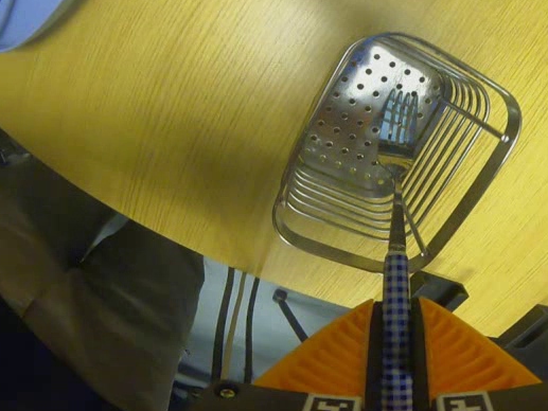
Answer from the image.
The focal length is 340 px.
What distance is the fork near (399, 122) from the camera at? ~0.195 m
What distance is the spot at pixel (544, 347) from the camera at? ~0.284 m
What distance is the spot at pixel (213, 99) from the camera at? ~0.209 m
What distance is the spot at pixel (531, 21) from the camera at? ~0.139 m
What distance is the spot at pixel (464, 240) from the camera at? ~0.236 m
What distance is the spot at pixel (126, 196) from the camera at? ~0.262 m
